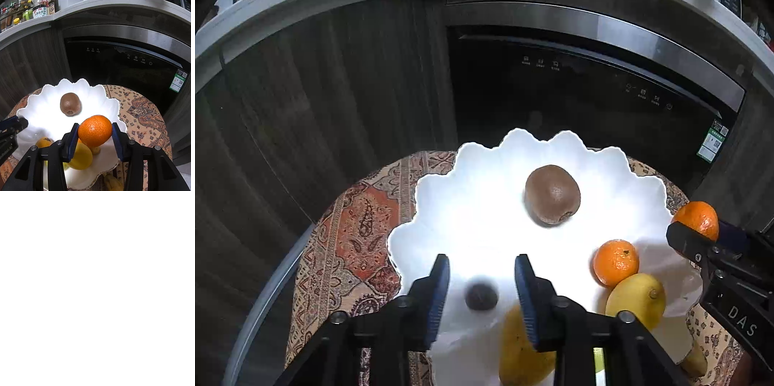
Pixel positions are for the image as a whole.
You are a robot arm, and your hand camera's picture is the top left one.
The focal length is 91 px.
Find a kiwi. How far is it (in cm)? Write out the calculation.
Location: (70, 104)
Endpoints: (59, 107), (80, 101)
Size in pixels = √((80 − 59)² + (107 − 101)²) = 22 px
Actual size ≈ 5.8 cm
Depth = focal length × actual size ÷ size in pixels = 91 × 5.8 ÷ 22 = 24.0 cm
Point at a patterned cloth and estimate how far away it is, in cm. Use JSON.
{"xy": [140, 111], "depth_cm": 24.8}
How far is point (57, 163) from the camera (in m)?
0.05
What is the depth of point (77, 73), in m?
0.54
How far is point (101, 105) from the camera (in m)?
0.23
